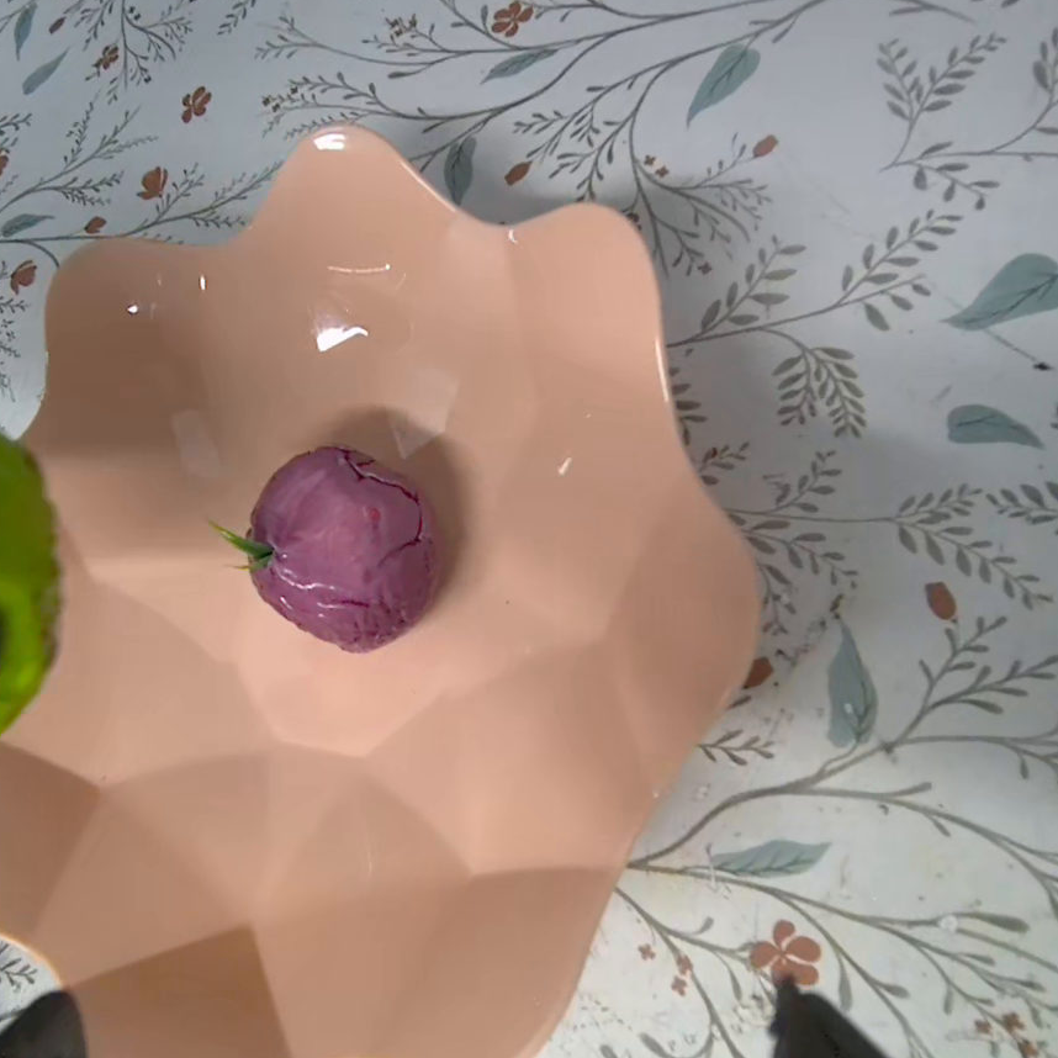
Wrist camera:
Bucketing x into two bins where bin 0 is the left half, which does the part of the fruit bowl at <297, 845> fall in, column 1 or column 0?
Answer:
Column 0
For the longest reach from an image edge to the fruit bowl at <297, 845>, should the arm enter from the left or right edge?
Answer:
Right
